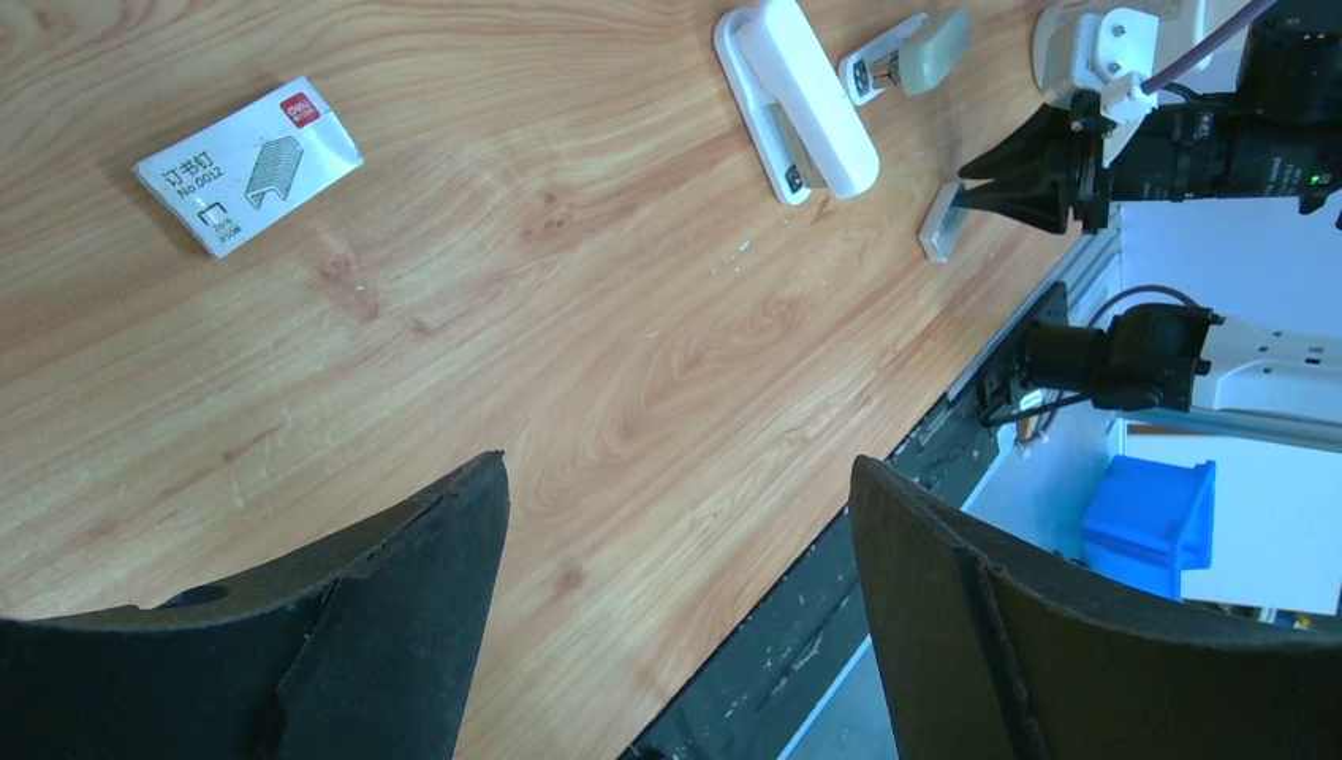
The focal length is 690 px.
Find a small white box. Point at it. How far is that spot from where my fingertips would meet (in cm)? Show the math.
Where the fingertips would meet: at (676, 466), depth ≈ 14.9 cm
Small white box: at (258, 162), depth ≈ 20.2 cm
Ahead = object depth - fingertip depth = 20.2 - 14.9 = 5.3 cm
Right of the fingertips ≈ -12.5 cm
Down from the fingertips ≈ -8.4 cm
Distance = √(ahead² + right² + down²) = √(5.3² + (-12.5)² + (-8.4)²) = 16.0 cm
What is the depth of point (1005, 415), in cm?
64.4
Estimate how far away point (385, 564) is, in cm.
8.6
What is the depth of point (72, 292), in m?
0.191
